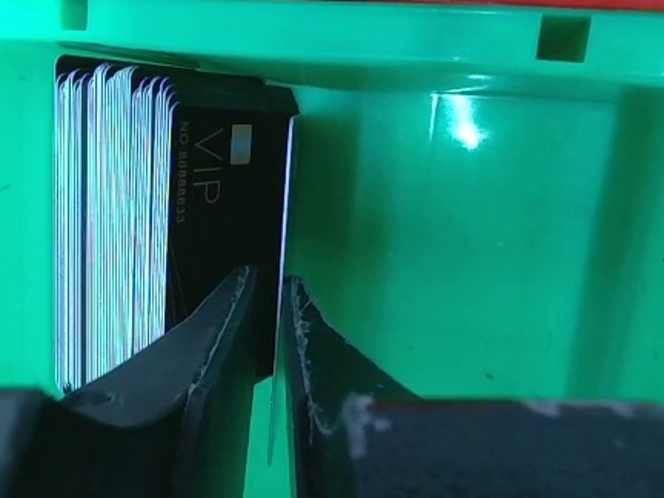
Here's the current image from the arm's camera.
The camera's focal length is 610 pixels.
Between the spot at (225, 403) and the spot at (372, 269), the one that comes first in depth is the spot at (225, 403).
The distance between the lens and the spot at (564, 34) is 9.0 cm.
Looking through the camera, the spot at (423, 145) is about 17.1 cm away.
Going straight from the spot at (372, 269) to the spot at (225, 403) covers 9.2 cm.
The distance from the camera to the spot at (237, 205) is 15.9 cm.
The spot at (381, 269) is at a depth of 18.3 cm.
